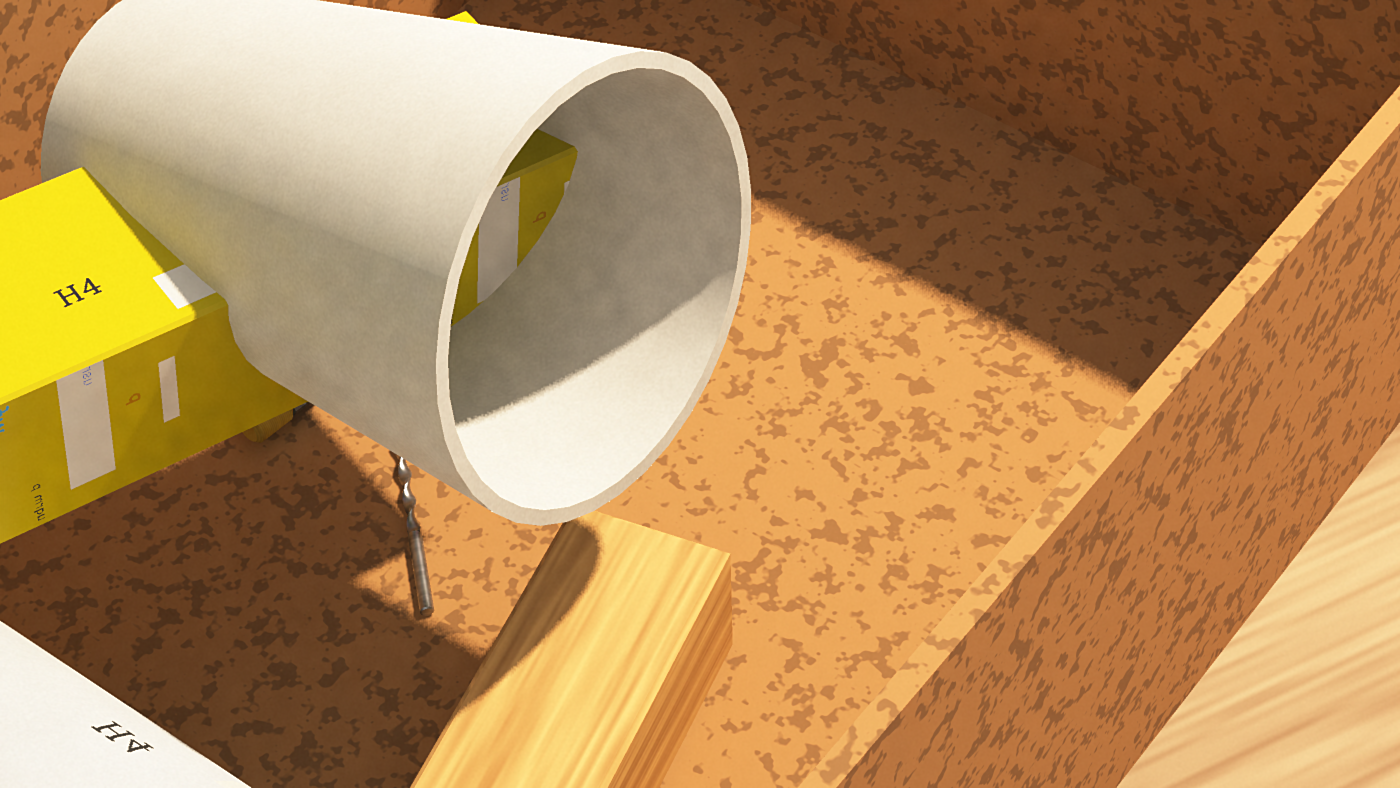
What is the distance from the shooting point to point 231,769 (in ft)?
1.97

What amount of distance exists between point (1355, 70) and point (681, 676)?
197 mm

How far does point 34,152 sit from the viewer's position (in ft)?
2.09

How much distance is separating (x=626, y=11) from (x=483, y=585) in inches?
7.22

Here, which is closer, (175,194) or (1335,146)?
(175,194)

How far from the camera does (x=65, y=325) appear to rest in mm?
533

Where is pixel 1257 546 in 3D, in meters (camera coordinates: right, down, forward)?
(0.112, 0.031, 0.601)

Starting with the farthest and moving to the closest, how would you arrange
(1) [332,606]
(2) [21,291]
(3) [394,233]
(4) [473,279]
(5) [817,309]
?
(5) [817,309]
(1) [332,606]
(4) [473,279]
(2) [21,291]
(3) [394,233]

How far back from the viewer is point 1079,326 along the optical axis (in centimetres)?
67.4

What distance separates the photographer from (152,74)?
0.55m

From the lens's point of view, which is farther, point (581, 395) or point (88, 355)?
point (581, 395)

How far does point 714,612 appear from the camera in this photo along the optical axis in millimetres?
594

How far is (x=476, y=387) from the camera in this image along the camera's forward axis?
0.57 meters

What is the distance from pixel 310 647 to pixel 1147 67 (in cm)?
22.9

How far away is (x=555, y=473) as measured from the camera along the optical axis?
55.4 centimetres

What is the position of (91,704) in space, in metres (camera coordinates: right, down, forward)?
(-0.108, 0.055, 0.531)

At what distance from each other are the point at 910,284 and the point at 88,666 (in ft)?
0.67

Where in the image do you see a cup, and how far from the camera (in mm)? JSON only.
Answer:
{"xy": [384, 203], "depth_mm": 507}
